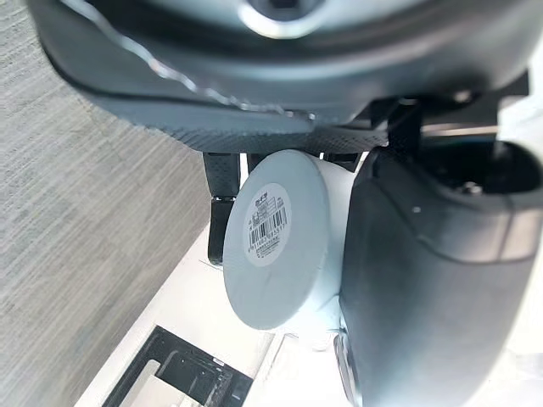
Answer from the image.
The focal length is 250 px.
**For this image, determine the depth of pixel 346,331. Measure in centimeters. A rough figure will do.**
About 7cm.

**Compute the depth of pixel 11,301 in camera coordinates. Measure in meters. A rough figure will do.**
About 0.75m.

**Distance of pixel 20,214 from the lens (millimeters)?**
About 696mm.

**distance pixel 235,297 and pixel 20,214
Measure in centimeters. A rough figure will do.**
About 93cm.

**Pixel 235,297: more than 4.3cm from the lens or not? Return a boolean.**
True

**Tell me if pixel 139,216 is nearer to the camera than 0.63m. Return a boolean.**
False

